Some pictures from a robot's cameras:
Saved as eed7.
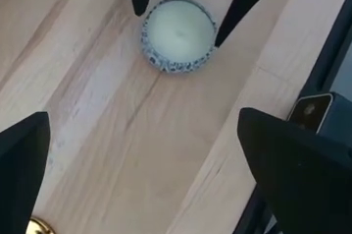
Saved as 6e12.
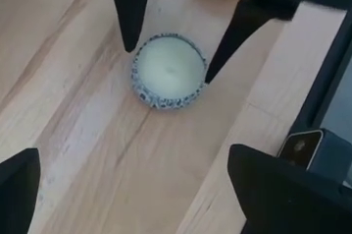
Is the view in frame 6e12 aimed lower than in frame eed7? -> no
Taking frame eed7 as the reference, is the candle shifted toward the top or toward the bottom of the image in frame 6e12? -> toward the bottom
